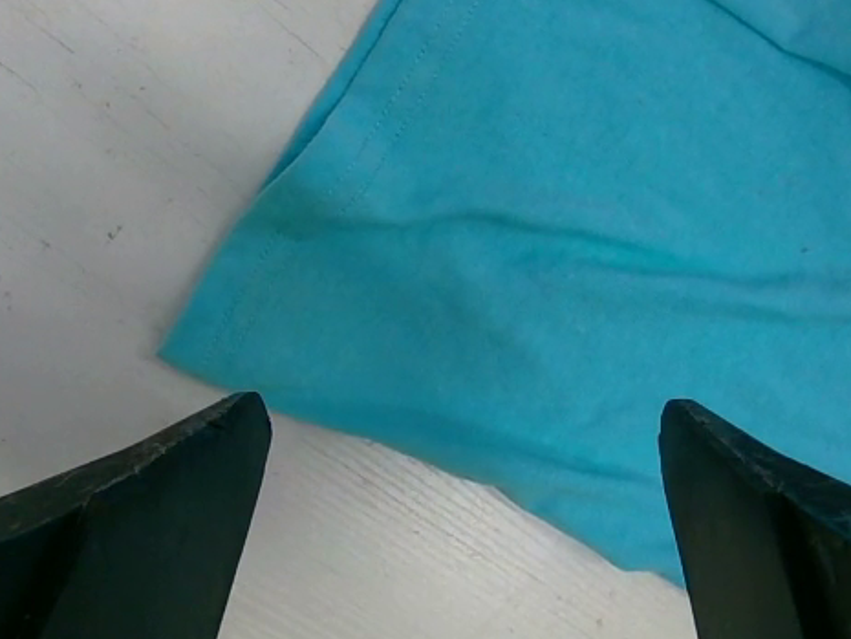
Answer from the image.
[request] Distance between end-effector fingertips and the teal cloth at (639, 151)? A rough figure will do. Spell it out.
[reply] Eleven centimetres.
